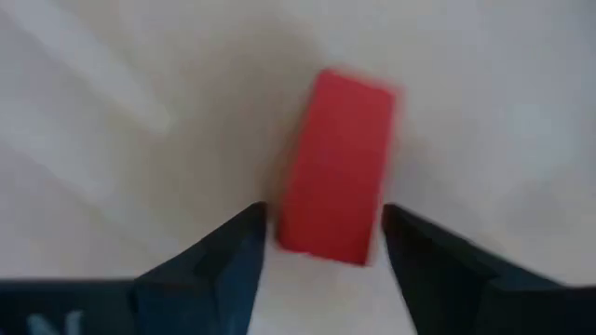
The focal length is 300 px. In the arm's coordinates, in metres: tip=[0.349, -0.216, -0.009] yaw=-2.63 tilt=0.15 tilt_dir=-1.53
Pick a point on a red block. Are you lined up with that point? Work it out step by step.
Red block: pixel (331, 198)
Going straight down, the gripper lands at: (325, 216)
Error right in the picture ≈ 0.000 m
Error up in the picture ≈ 0.012 m
Picture right, in the arm's axes = (cos(yaw), sin(yaw)) = (cos(-2.63), sin(-2.63)) = (-0.872, -0.490)
Picture up, in the arm's axes = (-sin(yaw), cos(yaw)) = (0.490, -0.872)
Move = error right · picture right + error up · picture up = 0.000 · (-0.872, -0.490) + 0.012 · (0.490, -0.872) = (0.006, -0.010) m
New position = tip + move = (0.349, -0.216) + (0.006, -0.010) = (0.355, -0.226) m
Length of the move = √(0.006² + (-0.010)²) = 0.012 m
Lined up (within 0.02 m)? 0.012 < 0.02, so yes
